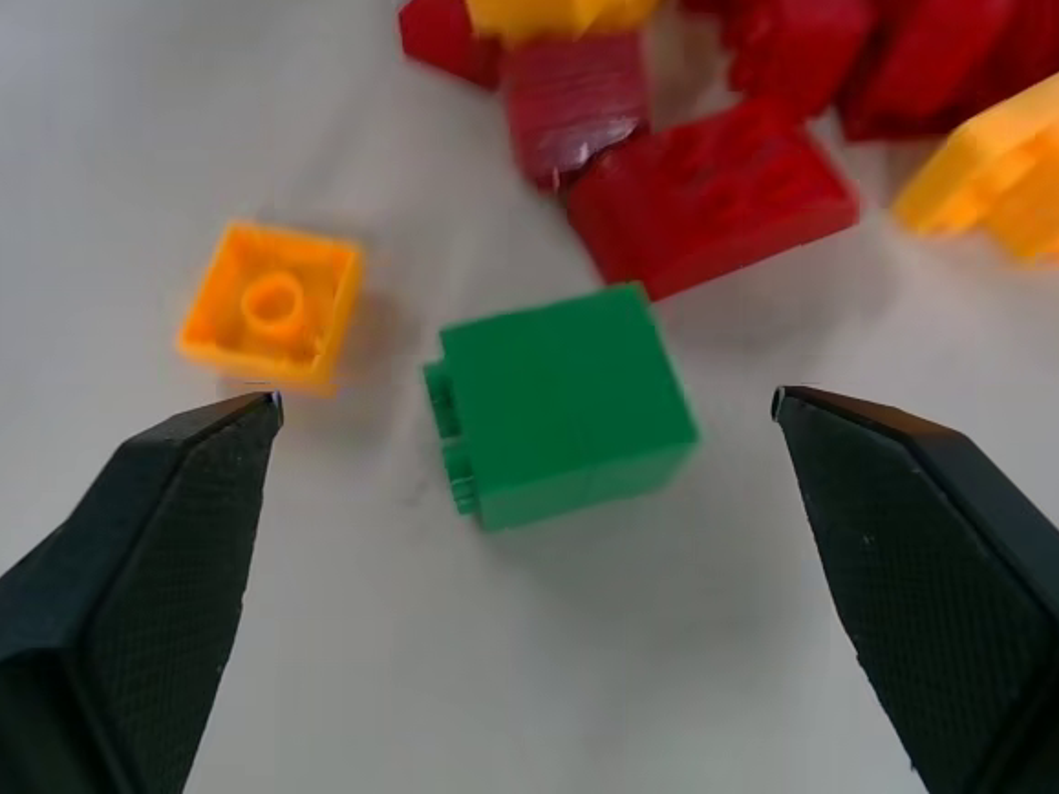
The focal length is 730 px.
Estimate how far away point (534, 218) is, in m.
0.175
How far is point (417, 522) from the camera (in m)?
0.145
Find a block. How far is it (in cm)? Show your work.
Position in the image: (558, 408)
Edges: (441, 437), (673, 377)
Size in the image = √((673 − 441)² + (437 − 377)²) = 240 px
True size ≈ 4.2 cm
Distance = focal length × true size / size in the image = 730 × 4.2 / 240 = 12.8 cm
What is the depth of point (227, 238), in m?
0.149
